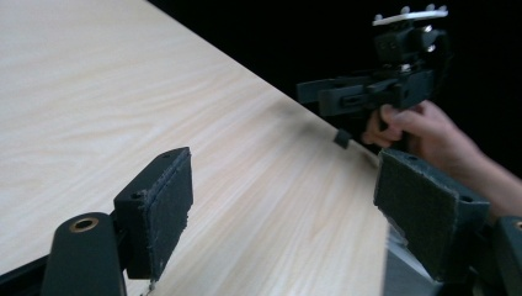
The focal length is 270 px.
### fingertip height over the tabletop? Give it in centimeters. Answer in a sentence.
I'd estimate 9.7 centimeters.

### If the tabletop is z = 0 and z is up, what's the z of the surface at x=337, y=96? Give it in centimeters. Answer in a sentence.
It's 8.2 centimeters up.

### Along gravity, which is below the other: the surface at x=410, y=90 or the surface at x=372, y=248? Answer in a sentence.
The surface at x=372, y=248 is lower.

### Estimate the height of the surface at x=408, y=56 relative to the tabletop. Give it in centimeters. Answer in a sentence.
Its height is 13.2 centimeters.

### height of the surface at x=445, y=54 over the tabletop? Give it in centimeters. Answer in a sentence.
Its height is 14.9 centimeters.

